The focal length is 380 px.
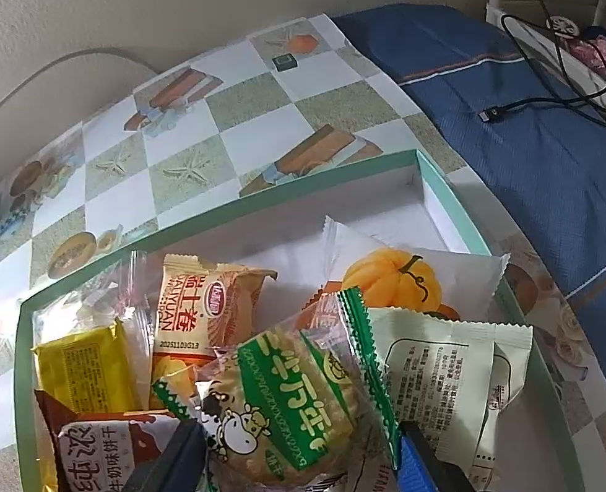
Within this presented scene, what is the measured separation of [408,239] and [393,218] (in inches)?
0.69

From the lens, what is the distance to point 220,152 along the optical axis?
0.943 ft

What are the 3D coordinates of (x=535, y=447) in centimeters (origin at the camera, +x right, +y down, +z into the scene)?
(11.9, 9.3, 14.5)

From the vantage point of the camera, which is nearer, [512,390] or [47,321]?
[512,390]

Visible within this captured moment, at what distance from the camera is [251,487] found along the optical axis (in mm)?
102

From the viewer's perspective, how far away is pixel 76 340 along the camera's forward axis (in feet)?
0.509

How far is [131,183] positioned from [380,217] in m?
0.200

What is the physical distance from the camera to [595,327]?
6.87 inches

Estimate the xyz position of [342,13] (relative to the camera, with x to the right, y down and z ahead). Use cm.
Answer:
(4.8, -28.5, 39.8)

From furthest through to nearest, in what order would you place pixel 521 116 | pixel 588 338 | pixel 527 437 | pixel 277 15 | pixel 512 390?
pixel 277 15
pixel 521 116
pixel 588 338
pixel 527 437
pixel 512 390

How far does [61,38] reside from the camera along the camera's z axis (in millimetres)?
291

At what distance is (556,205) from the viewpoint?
22.2 cm

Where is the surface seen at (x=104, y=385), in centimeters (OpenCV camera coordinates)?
(-9.1, 6.0, 14.8)

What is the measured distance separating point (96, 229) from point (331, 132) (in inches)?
7.73

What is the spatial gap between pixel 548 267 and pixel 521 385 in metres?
0.122

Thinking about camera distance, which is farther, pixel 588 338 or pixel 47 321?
pixel 47 321

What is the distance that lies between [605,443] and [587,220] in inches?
5.83

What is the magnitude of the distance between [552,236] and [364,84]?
0.191 meters

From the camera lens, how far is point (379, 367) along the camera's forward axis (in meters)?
0.122

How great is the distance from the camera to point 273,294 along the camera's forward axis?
0.704 feet

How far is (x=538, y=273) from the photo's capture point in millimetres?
198

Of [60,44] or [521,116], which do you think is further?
[60,44]

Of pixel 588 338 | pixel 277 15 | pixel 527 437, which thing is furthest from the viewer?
pixel 277 15
